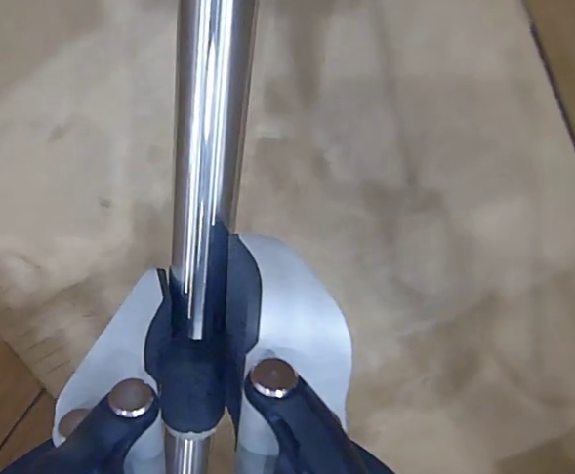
Which is further into the scene, the surface at (364, 402) or the surface at (107, 84)?
[A] the surface at (107, 84)
[B] the surface at (364, 402)
[B]
How far away does the surface at (344, 248) sit from the point where this was shot?
[A] 7in
[B] 3in
[C] 2in
[A]
Please tell me the depth of the surface at (453, 215) as seen from the camera.
[A] 5in
[B] 14in
[C] 7in
[D] 10in
[C]
Can you measure the surface at (155, 95) to the surface at (344, 248)?
[A] 2in
[B] 6in
[C] 3in
[C]
What's the range from the camera to the surface at (398, 84)?
[A] 2in
[B] 3in
[C] 11in
[D] 6in
[D]
How distant is the surface at (364, 402) from the surface at (107, 84)?
[A] 9in
[B] 6in
[B]
